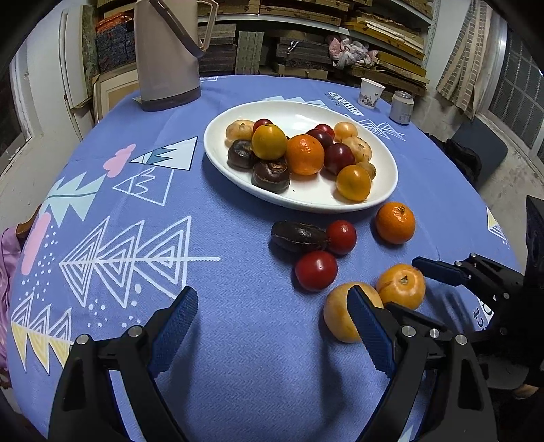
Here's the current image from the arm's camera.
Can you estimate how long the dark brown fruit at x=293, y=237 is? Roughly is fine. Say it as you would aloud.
Five centimetres.
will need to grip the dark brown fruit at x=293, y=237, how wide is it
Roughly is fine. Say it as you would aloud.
Two centimetres.
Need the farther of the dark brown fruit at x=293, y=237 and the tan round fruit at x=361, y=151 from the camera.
The tan round fruit.
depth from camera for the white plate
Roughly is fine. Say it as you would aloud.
Twenty-two centimetres.
